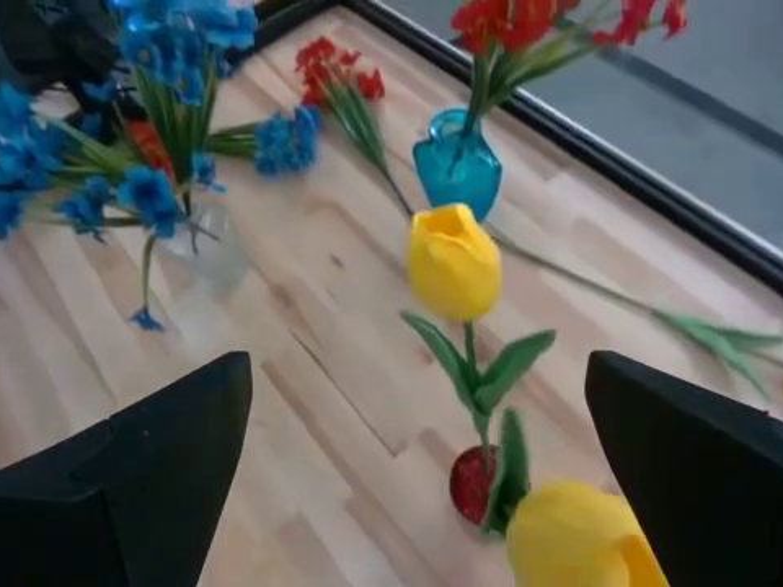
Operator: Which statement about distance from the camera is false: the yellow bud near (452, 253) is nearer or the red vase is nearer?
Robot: the red vase is nearer
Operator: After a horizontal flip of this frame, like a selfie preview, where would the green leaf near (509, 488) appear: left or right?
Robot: left
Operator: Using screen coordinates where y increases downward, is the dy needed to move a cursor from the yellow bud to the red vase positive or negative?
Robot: positive
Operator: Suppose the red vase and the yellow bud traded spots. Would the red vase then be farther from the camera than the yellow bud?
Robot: no
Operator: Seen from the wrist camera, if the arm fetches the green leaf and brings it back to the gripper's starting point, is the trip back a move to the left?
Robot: yes
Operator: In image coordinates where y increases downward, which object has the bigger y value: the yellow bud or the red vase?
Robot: the red vase
